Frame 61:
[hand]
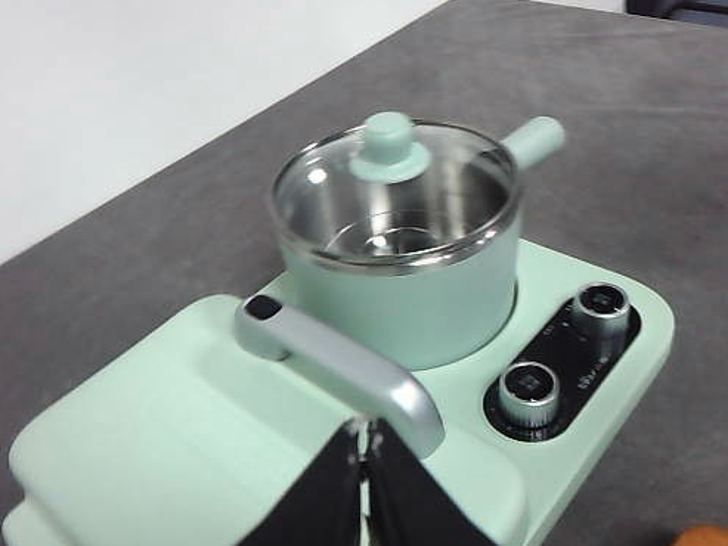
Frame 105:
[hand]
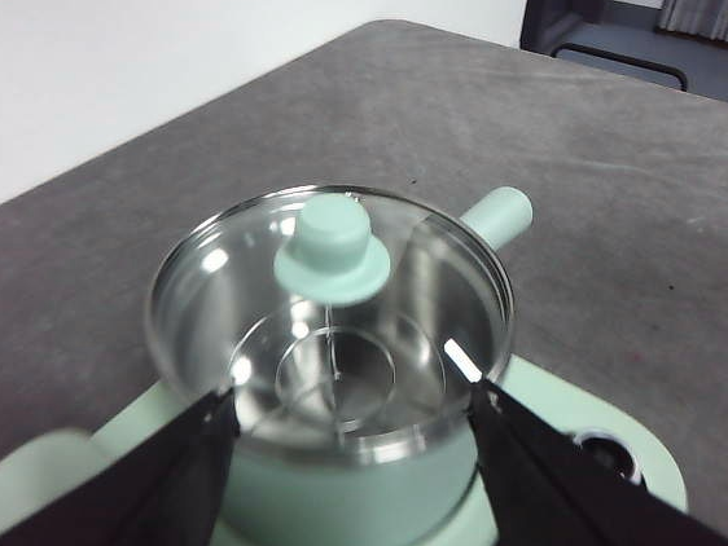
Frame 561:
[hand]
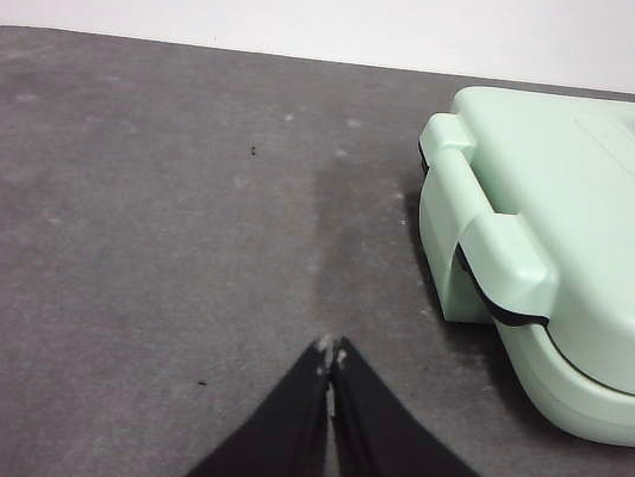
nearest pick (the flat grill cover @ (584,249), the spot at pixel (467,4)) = The flat grill cover @ (584,249)
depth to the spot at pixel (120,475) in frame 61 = 14 inches
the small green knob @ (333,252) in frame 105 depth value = 9 inches
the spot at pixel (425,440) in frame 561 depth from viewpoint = 3 inches
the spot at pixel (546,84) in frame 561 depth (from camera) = 28 inches
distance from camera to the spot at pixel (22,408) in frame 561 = 9 inches
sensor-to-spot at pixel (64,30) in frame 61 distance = 25 inches
